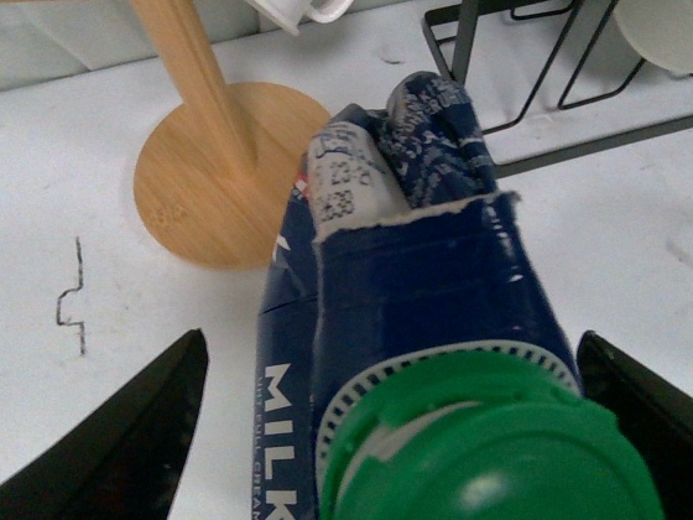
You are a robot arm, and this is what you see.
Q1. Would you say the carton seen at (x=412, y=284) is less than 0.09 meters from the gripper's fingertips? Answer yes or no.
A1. yes

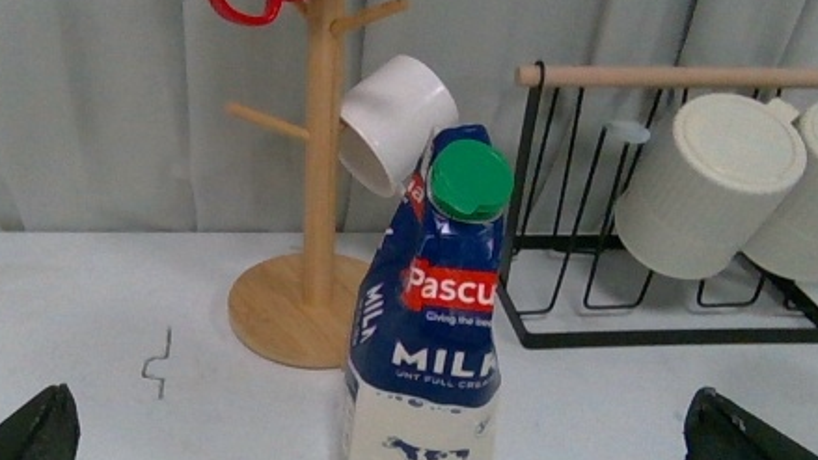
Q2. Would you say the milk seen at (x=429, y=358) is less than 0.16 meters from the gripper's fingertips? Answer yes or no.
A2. no

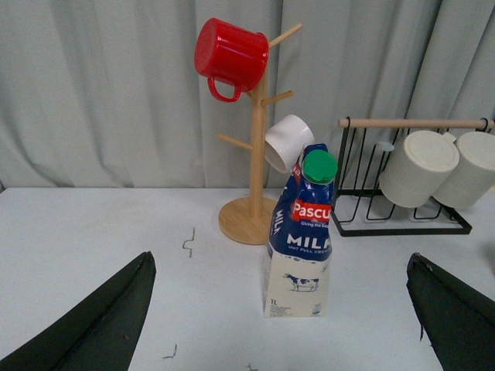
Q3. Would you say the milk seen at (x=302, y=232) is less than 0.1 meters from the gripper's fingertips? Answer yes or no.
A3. no

